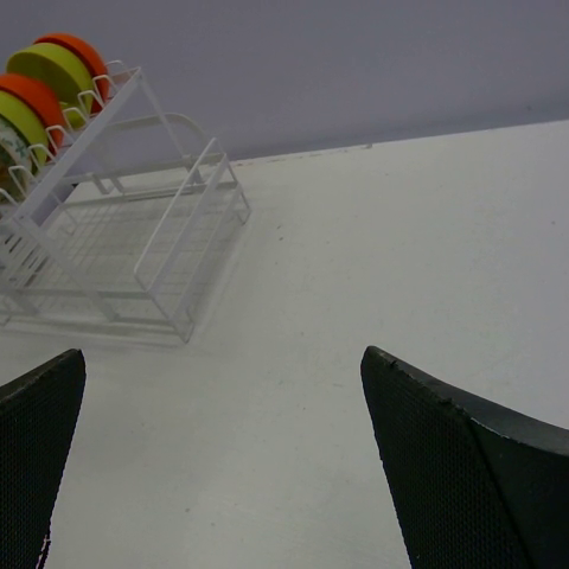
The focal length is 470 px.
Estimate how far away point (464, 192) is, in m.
0.580
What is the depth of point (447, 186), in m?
0.598
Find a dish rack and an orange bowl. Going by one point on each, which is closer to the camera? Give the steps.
Dish rack: pixel (116, 245), depth ≈ 80.9 cm
Orange bowl: pixel (74, 44), depth ≈ 55.6 cm
Compare the depths: 55.6 < 80.9
Closer to the camera: orange bowl
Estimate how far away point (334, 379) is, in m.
0.482
